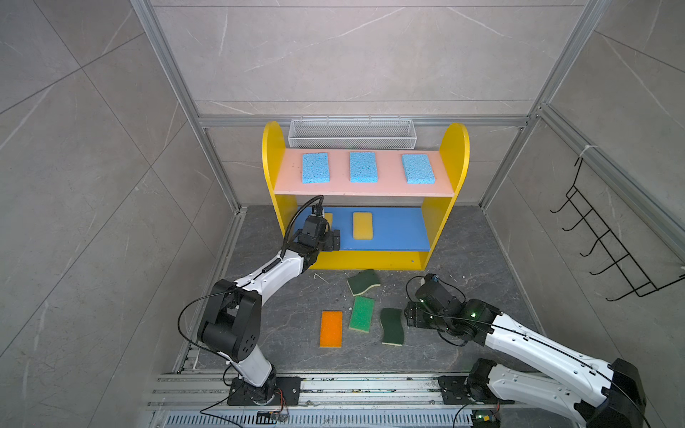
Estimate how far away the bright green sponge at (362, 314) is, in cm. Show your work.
Real size ~ 11.6 cm
Edge pixels: (358, 330), (365, 297)
Apparent size = sqrt((365 - 358)**2 + (330 - 297)**2) = 34 px
Focal length ~ 260 px
Distance = focal length * real size / apparent size = 260 * 11.6 / 34 = 88.7 cm
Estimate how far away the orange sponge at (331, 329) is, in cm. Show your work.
Real size ~ 11.2 cm
Edge pixels: (330, 347), (332, 311)
Apparent size = sqrt((332 - 330)**2 + (347 - 311)**2) = 36 px
Distance = focal length * real size / apparent size = 260 * 11.2 / 36 = 80.9 cm
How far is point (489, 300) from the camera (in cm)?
93.7
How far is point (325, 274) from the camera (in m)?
1.00
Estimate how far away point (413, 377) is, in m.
0.78
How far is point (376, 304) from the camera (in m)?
0.92
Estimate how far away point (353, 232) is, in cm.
92.0
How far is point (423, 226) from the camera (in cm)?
97.3
